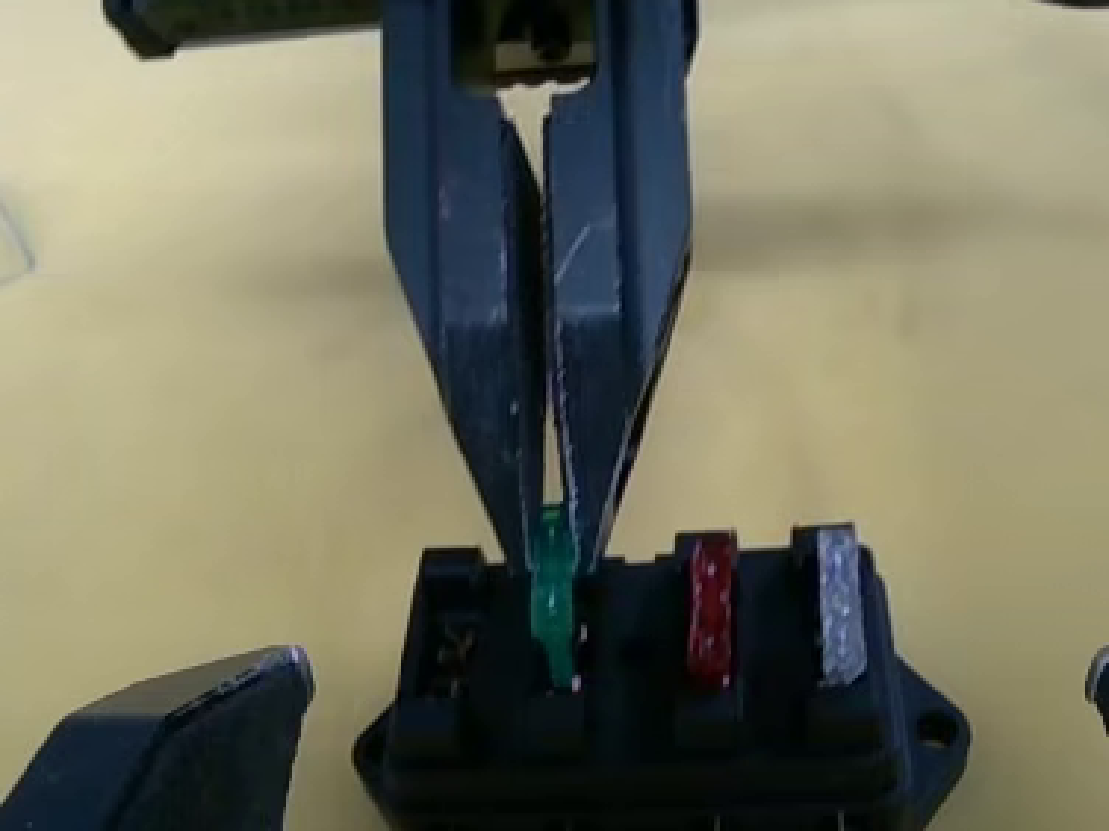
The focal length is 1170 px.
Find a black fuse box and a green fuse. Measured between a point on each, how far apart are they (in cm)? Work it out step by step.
Black fuse box: pixel (653, 803), depth ≈ 13.3 cm
Green fuse: pixel (553, 552), depth ≈ 13.3 cm
Offset in the image plane ≈ 3.1 cm
Depth offset = 13.3 - 13.3 = 0.0 cm
Distance = √(offset in the image plane² + depth offset²) = √(3.1² + 0.0²) = 3.1 cm
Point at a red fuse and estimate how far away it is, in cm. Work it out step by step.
Location: (712, 564)
Edge pixels: (712, 534), (712, 691)
Size in pixels = 691 - 534 = 157 px
True size ≈ 1.9 cm
Depth = focal length · true size / size in pixels = 1170 · 1.9 / 157 = 14.2 cm
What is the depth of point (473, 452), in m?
0.131
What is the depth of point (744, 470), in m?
0.196
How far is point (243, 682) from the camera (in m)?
0.090
